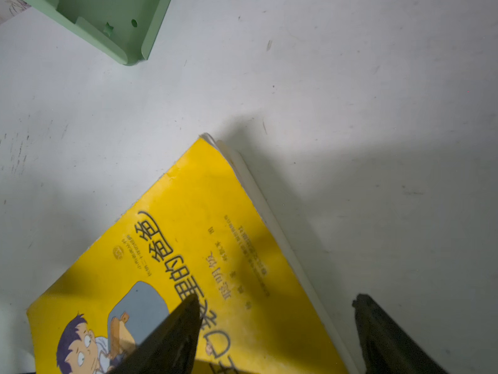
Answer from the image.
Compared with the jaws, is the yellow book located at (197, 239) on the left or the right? left
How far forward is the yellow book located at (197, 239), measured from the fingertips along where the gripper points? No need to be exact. roughly 3 centimetres
